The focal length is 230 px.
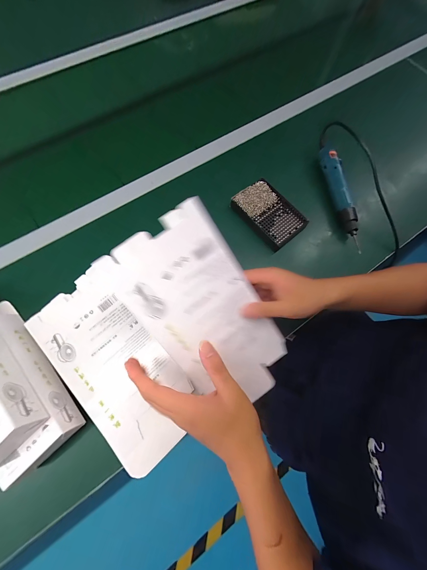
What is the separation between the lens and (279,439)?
44.5 centimetres

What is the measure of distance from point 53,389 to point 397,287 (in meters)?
0.528

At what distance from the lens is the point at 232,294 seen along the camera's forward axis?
0.304 metres

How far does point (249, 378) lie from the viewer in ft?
1.100

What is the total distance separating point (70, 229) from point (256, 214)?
1.235ft

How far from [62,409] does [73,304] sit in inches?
6.13

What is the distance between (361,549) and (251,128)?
0.751 metres

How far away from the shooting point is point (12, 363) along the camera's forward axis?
0.312 meters

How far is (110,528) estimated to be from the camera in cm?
86.2

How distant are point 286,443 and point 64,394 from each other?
394mm

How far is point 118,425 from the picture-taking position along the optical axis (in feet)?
1.076

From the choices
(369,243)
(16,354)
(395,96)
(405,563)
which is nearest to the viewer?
(405,563)

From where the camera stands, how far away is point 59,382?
0.345 meters

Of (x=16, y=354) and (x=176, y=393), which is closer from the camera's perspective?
(x=176, y=393)

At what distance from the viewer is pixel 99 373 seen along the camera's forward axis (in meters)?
0.347

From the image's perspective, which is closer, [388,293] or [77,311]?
[388,293]

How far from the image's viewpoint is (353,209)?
45.0 centimetres

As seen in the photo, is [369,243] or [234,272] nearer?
[234,272]

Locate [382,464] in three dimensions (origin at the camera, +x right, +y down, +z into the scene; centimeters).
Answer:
(17.8, 18.9, 24.1)

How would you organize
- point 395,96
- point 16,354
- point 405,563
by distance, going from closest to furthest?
point 405,563 < point 16,354 < point 395,96

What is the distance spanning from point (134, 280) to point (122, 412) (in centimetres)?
20.6

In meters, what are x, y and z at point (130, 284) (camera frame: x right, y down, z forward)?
(-0.100, -0.001, 0.275)

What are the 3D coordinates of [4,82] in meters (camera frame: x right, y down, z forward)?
(-0.509, -0.492, 0.553)
